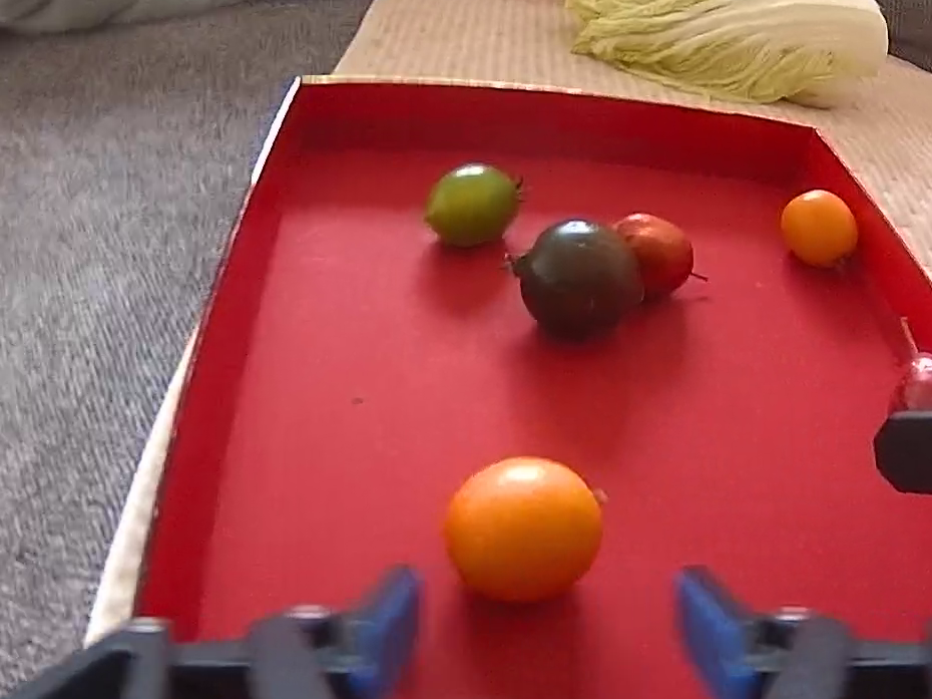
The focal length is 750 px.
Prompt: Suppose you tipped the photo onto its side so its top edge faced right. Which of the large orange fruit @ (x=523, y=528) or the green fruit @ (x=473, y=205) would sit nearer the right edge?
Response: the green fruit

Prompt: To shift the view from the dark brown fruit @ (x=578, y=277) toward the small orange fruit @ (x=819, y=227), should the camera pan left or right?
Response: right

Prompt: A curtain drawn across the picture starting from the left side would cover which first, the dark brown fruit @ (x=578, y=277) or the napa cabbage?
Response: the dark brown fruit

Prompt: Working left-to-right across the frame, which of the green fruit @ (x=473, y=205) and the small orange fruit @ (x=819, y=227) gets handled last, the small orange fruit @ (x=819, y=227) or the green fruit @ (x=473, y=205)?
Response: the small orange fruit

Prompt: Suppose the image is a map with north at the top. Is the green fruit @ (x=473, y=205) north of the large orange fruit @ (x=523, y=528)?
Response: yes

